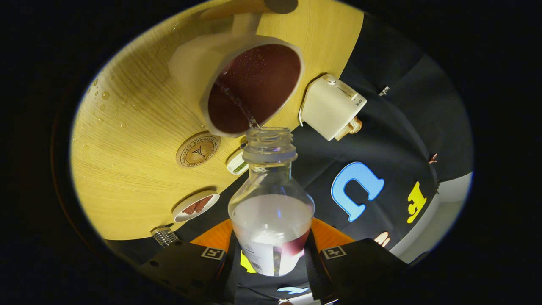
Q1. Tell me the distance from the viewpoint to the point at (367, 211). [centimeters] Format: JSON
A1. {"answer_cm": 60.8}

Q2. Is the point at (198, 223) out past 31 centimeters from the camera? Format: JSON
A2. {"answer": true}

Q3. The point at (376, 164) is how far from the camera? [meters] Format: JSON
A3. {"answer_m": 0.657}

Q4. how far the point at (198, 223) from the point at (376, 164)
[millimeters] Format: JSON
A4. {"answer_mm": 1101}

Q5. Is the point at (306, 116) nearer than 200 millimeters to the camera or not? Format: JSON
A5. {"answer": false}

